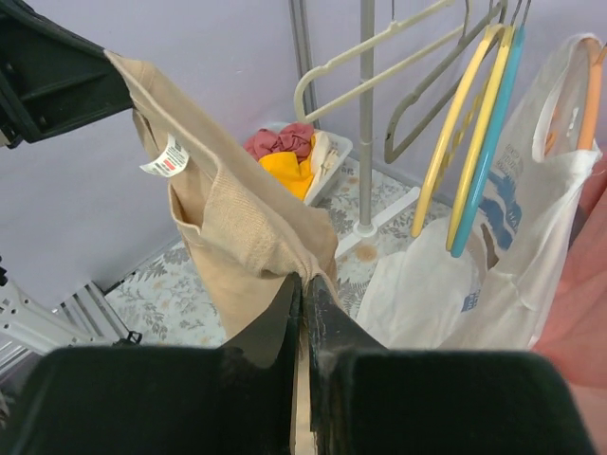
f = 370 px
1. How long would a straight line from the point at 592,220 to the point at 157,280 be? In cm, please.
83.5 cm
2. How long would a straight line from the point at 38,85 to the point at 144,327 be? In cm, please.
64.8 cm
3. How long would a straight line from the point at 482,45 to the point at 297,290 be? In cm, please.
42.6 cm
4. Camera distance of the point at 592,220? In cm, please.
55.7 cm
